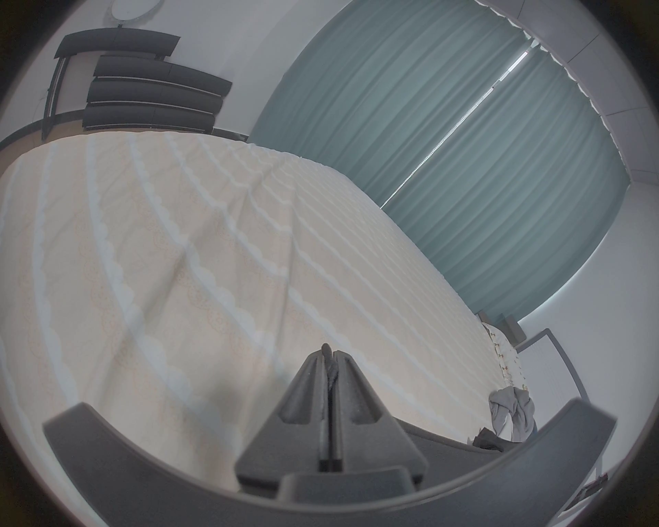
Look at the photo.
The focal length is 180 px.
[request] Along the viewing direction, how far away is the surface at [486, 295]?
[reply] 123.8 cm
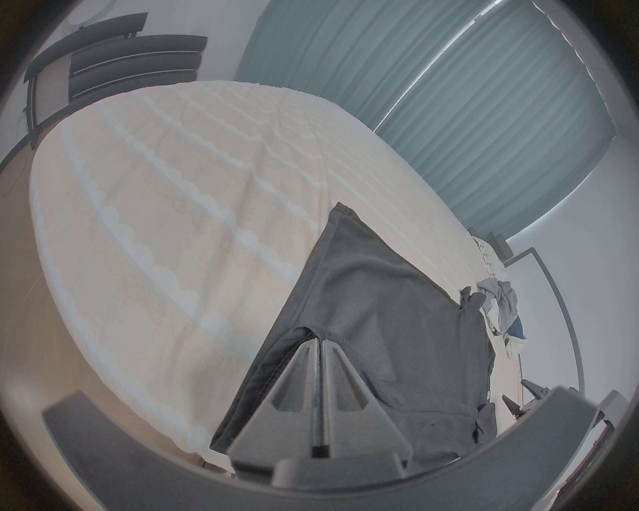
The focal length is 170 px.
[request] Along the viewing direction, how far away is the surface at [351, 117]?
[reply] 83.5 cm
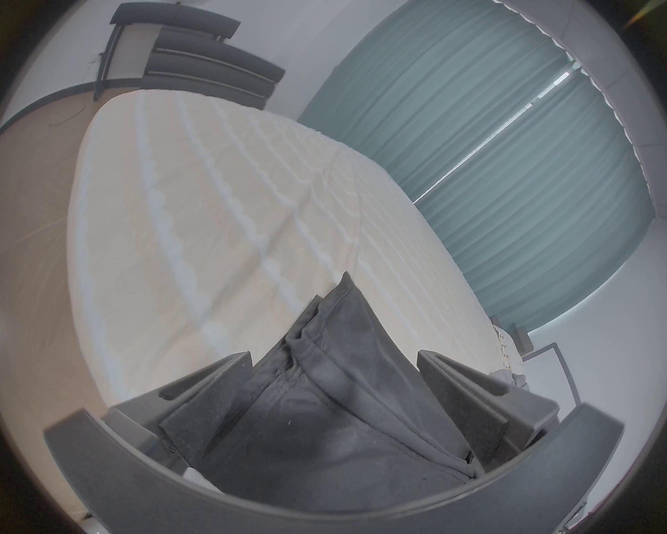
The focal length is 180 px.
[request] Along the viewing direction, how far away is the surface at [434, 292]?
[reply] 44.1 cm
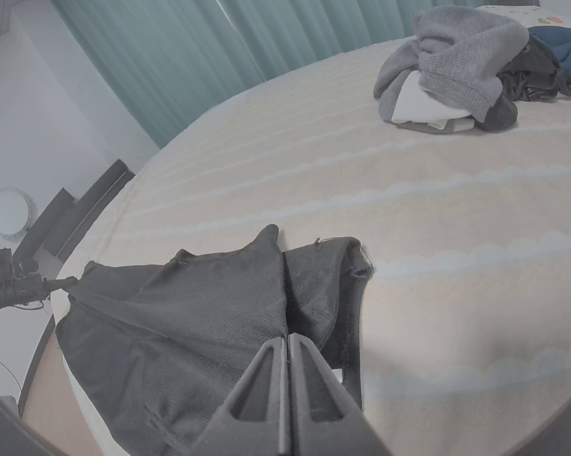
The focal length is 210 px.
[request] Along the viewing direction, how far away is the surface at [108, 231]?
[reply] 55.1 cm
